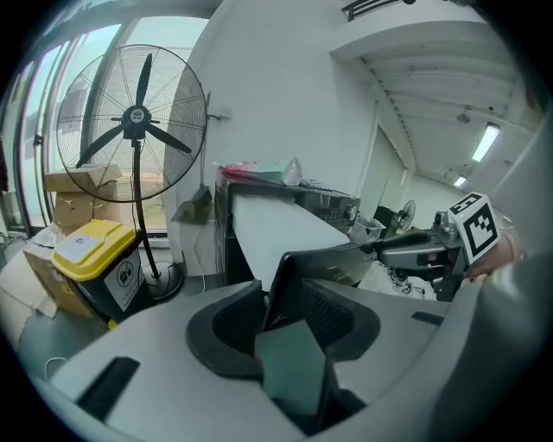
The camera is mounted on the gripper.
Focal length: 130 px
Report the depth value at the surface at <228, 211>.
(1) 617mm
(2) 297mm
(2) 297mm
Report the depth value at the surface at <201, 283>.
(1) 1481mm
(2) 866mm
(2) 866mm
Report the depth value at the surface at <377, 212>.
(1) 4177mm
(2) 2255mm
(2) 2255mm
